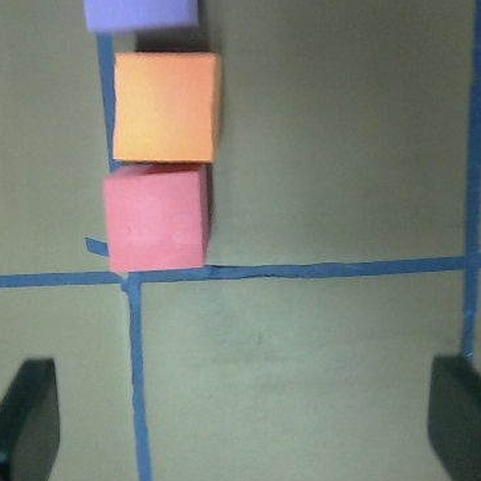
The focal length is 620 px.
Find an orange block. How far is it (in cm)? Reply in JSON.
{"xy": [166, 92], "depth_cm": 36.3}
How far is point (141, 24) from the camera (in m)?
0.34
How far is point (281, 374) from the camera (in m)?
0.46
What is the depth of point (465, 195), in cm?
41.4
